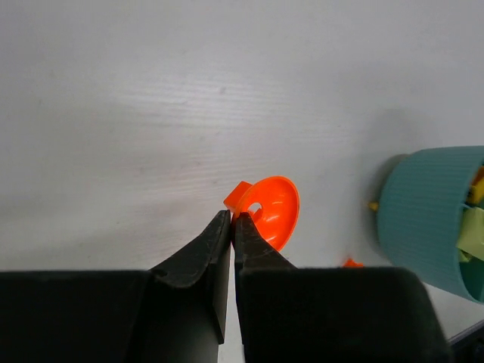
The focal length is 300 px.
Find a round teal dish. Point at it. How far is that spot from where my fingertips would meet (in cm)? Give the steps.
Where the fingertips would meet: pixel (232, 218), depth ≈ 14.9 cm
Round teal dish: pixel (424, 194), depth ≈ 26.2 cm
Forward = object depth - fingertip depth = 26.2 - 14.9 = 11.3 cm
Right of the fingertips ≈ 16.7 cm
Down from the fingertips ≈ -0.8 cm
Total distance = √(forward² + right² + down²) = √(11.3² + 16.7² + (-0.8)²) = 20.2 cm
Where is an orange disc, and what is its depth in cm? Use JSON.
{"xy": [274, 218], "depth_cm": 15.8}
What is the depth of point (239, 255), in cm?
8.9
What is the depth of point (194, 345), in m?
0.064
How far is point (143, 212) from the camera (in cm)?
21.5
